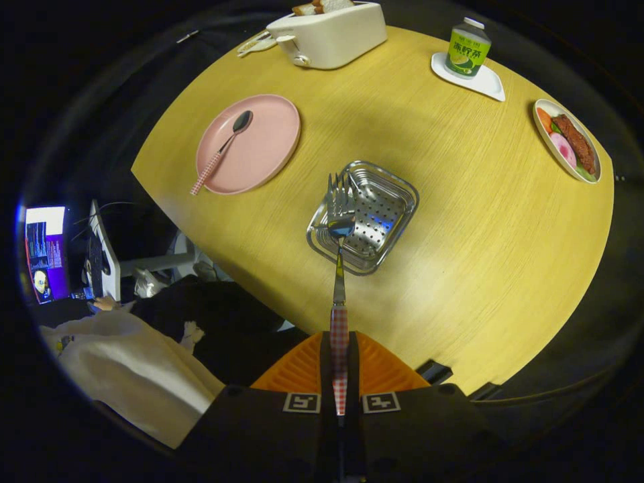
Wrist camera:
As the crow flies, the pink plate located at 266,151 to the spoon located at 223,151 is 9.1cm.
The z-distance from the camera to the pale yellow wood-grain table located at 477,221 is 23.4cm.
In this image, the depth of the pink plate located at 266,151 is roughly 31.0cm.
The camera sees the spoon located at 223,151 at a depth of 32.8cm.
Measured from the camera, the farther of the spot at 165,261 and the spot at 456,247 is the spot at 165,261.
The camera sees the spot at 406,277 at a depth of 26.2cm.
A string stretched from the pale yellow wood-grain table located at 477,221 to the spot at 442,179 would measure 8.0cm.
